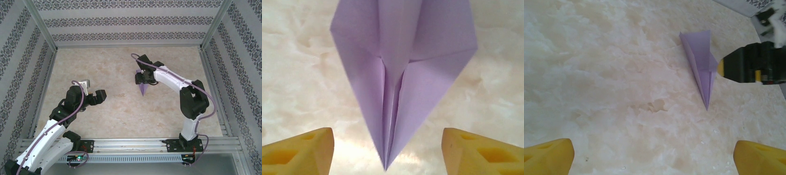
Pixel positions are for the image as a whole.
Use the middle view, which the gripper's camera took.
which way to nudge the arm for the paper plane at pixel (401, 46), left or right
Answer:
Right, no doubt.
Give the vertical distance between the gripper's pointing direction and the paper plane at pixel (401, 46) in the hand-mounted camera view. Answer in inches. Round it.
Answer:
It's 1 in up.
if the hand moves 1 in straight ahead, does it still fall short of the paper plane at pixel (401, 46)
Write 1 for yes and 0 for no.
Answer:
1
